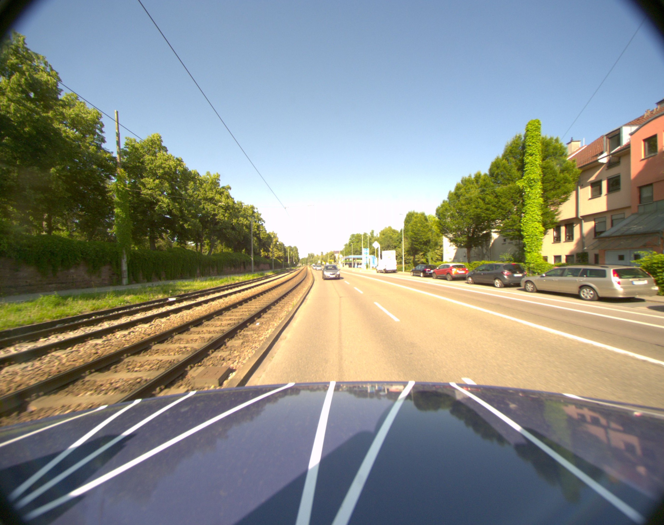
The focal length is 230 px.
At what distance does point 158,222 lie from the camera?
1026 inches

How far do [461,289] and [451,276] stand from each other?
5985 mm

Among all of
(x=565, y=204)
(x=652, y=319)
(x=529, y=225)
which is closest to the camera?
(x=652, y=319)

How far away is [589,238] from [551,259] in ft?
12.3

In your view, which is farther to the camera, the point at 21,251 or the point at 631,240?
the point at 631,240

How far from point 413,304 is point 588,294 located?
7.62 m

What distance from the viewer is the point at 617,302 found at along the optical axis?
33.0ft

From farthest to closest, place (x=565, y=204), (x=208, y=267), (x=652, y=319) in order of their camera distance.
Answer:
(x=208, y=267) > (x=565, y=204) > (x=652, y=319)

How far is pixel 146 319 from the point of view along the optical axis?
7945 mm

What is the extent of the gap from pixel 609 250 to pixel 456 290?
854 cm

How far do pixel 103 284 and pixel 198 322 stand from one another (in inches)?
552

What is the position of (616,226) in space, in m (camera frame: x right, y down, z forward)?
(17.83, -2.41, 14.66)

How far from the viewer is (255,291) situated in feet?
50.6

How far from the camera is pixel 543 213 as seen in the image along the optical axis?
16.8m

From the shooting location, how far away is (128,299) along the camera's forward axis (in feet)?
32.9

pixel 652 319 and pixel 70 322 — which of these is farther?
pixel 652 319

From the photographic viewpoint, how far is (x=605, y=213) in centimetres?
1681

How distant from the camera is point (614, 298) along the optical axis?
8963 millimetres

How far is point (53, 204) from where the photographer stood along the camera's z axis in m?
14.8

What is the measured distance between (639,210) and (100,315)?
90.2ft

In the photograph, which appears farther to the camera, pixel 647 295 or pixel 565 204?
pixel 565 204

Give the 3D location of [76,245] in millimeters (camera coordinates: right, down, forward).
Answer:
(-15426, -1175, 13985)

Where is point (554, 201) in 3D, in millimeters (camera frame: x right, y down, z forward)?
(15685, -4531, 16527)
